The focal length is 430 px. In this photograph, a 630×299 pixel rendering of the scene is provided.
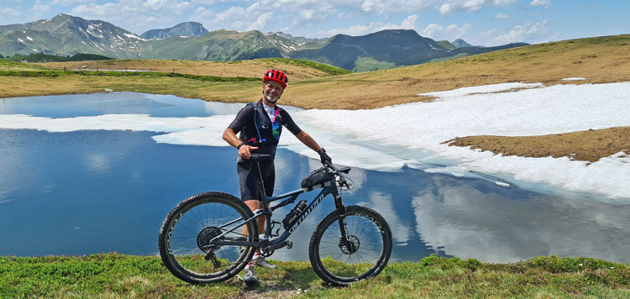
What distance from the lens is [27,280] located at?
6.21 meters

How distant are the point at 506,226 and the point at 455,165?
24.7 ft

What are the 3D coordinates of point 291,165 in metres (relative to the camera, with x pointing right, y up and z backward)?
(-1.11, -0.76, -19.81)

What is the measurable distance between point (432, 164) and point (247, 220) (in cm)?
1469

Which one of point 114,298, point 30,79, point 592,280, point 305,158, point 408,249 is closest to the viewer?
point 114,298

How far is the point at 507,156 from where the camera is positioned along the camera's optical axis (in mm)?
19406

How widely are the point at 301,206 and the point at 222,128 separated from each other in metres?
24.5

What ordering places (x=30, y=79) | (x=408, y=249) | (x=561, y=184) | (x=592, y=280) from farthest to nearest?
(x=30, y=79)
(x=561, y=184)
(x=408, y=249)
(x=592, y=280)

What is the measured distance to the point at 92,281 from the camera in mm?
6430

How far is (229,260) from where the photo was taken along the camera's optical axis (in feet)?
24.2

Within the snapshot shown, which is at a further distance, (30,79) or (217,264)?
(30,79)

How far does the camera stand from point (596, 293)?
620cm

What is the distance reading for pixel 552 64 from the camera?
183 ft

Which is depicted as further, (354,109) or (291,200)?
(354,109)

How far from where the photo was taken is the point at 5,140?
24828 millimetres

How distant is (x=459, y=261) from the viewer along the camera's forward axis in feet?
27.5

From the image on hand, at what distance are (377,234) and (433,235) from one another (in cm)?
489

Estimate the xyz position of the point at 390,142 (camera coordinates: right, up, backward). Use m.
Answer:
(4.43, 0.42, -25.11)

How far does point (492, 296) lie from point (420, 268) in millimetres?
1984

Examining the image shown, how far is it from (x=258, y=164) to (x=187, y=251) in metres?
4.07

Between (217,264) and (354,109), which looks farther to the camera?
(354,109)

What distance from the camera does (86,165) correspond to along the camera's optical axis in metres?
19.2

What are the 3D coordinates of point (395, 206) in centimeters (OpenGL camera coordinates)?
(262, -185, -1392)
